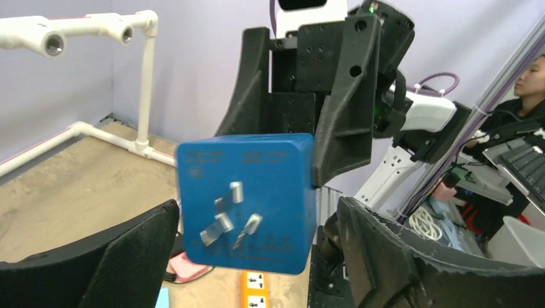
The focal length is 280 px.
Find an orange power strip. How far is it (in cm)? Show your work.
Position in the image: (254, 282)
Edge pixels: (241, 289), (268, 289)
Apparent span = 268 − 241 = 27 px
Actual span ≈ 5.4 cm
Depth = focal length × actual span ÷ apparent span = 280 × 5.4 ÷ 27 = 56.0 cm
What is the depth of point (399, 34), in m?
0.256
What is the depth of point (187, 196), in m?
0.131
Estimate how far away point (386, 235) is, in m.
0.091
